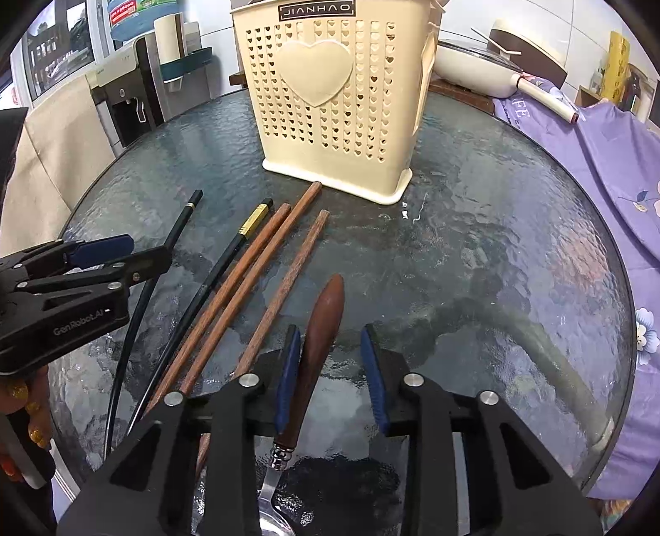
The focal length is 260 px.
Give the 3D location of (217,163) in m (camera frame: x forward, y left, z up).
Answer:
(0.241, 0.121, 0.112)

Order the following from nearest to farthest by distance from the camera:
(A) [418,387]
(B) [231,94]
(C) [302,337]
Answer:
(A) [418,387] < (C) [302,337] < (B) [231,94]

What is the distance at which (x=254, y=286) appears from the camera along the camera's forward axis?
151mm

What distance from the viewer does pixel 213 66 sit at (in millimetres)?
632

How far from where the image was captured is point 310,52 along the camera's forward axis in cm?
11.6

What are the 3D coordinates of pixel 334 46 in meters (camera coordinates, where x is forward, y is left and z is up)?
(0.108, -0.003, 0.130)

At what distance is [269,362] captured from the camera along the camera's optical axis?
86mm

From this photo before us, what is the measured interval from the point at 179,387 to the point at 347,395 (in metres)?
0.089

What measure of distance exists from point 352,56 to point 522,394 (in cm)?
22.0

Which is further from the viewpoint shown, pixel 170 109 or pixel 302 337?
pixel 170 109

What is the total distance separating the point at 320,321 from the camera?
4.79 inches

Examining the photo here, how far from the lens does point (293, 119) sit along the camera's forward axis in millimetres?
170

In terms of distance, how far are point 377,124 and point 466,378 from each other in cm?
16.0

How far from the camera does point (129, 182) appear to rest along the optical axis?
0.795 ft

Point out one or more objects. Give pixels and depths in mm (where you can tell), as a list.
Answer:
- cream utensil holder (329, 101): 143 mm
- cloth (612, 155)

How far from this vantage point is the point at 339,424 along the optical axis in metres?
0.105

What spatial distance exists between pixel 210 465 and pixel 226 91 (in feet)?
3.376
